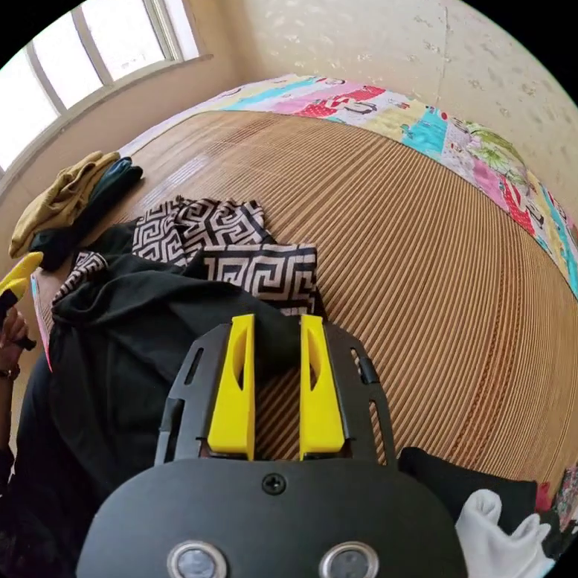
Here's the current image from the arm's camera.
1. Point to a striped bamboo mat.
<437, 257>
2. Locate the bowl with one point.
can't see any bowl
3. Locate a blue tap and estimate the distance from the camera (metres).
not in the image
